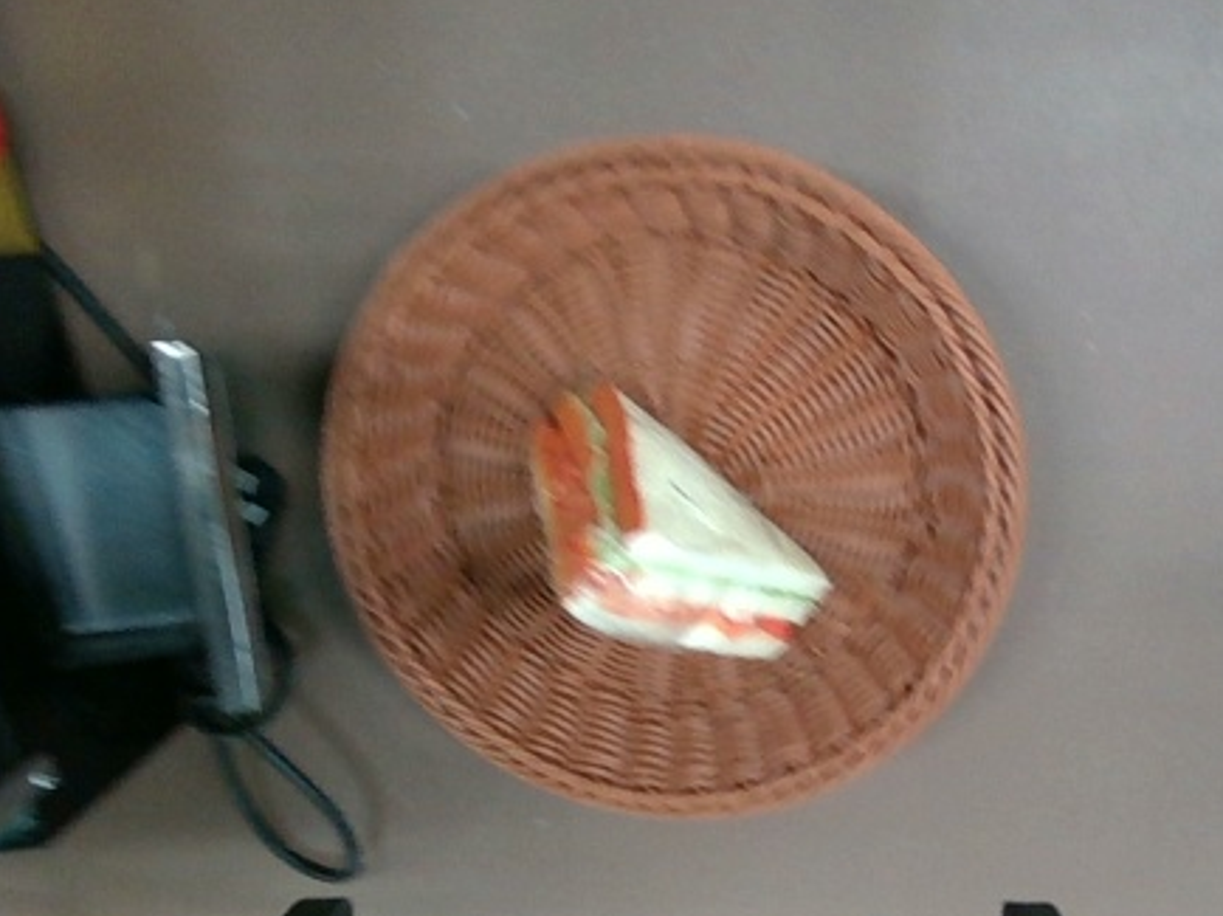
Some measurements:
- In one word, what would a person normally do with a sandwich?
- Eat
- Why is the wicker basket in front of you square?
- It isn't square; it's round.
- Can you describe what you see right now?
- I see a round brown wicker basket holding a triangular sandwich on a greyish surface, with some dark equipment and a black cable to the left.
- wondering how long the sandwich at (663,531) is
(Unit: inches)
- Roughly 6 in.
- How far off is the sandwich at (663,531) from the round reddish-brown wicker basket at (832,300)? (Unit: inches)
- Roughly 6 in.
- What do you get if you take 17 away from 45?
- You get 28.
